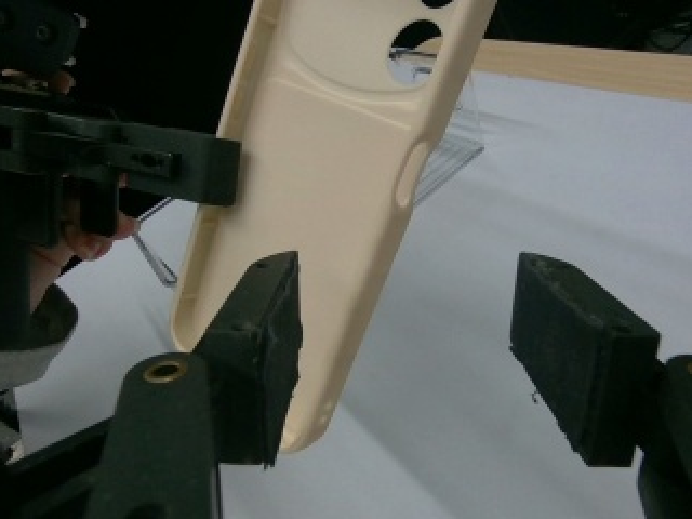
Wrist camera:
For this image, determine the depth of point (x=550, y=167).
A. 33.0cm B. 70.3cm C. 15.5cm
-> A
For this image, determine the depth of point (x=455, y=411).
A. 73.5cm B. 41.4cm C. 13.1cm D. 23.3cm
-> D
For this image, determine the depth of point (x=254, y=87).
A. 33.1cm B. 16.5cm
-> B
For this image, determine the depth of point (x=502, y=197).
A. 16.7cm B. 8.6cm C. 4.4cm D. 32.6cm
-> D
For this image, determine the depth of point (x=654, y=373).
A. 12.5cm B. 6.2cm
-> B
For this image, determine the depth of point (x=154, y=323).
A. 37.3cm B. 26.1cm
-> A
